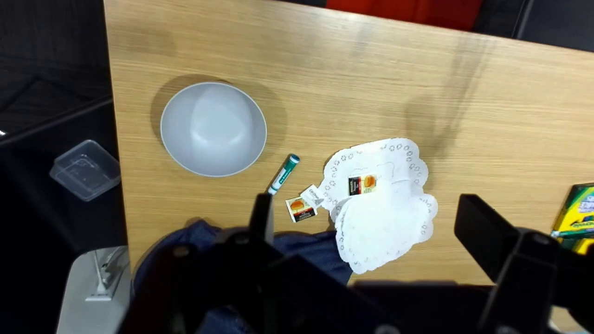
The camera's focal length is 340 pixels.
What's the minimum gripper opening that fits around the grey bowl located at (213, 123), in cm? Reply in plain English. The estimated width of the grey bowl located at (213, 123) is 17.0 centimetres.
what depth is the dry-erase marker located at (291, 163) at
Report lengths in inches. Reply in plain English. The dry-erase marker located at (291, 163) lies at roughly 26.3 inches from the camera.
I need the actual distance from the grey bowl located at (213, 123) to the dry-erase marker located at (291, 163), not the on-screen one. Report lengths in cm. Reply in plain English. The 3D distance between the grey bowl located at (213, 123) and the dry-erase marker located at (291, 163) comes to 16.5 centimetres.
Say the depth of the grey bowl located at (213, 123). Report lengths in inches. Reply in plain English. Seen from the camera, the grey bowl located at (213, 123) lies at a depth of 24.3 inches.
